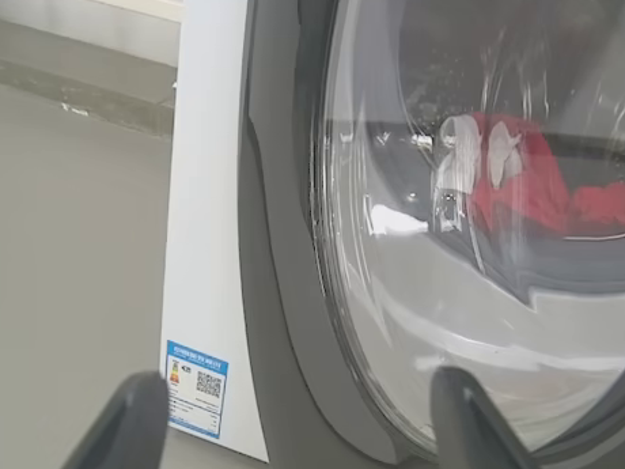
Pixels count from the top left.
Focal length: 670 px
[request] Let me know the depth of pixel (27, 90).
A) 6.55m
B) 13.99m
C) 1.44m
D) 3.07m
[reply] C
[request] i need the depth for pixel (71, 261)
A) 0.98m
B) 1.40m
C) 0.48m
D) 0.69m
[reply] A
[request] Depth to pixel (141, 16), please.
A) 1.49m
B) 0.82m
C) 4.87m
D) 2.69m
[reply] A
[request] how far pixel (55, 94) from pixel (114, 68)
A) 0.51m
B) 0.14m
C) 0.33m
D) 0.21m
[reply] B
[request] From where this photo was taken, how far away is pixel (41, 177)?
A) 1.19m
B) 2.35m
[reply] A
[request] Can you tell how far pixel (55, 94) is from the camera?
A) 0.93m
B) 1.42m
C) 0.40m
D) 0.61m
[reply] B
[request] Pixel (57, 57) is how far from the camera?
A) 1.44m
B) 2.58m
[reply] A
